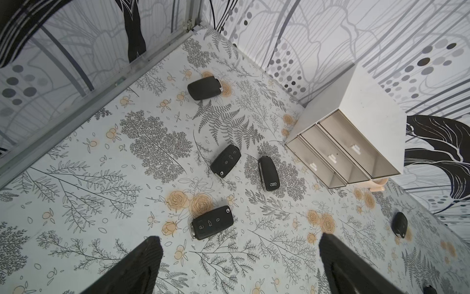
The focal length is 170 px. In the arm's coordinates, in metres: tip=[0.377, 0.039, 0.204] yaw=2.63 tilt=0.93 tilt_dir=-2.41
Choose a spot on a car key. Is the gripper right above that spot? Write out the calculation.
Car key: at (209, 224)
Spot straight below the gripper: (190, 228)
Error right in the picture ~ 0.027 m
Error up in the picture ~ 0.006 m
Picture right, in the arm's axes = (cos(yaw), sin(yaw)) = (cos(2.63), sin(2.63)) = (-0.872, 0.490)
Picture up, in the arm's axes = (-sin(yaw), cos(yaw)) = (-0.490, -0.872)
Move = error right * picture right + error up * picture up = 0.027 * (-0.872, 0.490) + 0.006 * (-0.490, -0.872) = (-0.026, 0.008) m
Target = tip + move = (0.377, 0.039) + (-0.026, 0.008) = (0.351, 0.047) m
Distance to move = sqrt((-0.026)**2 + 0.008**2) = 0.027 m
Lined up (within 0.02 m)? 0.027 >= 0.02, so no
